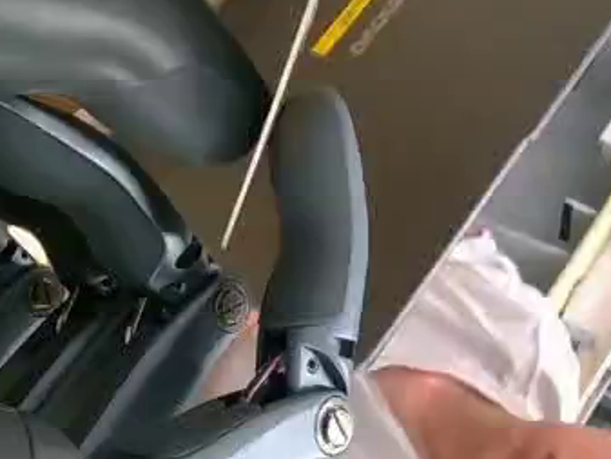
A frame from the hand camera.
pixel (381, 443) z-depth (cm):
68
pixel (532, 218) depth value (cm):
274
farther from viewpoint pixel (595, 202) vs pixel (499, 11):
pixel (595, 202)
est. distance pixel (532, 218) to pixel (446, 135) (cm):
246
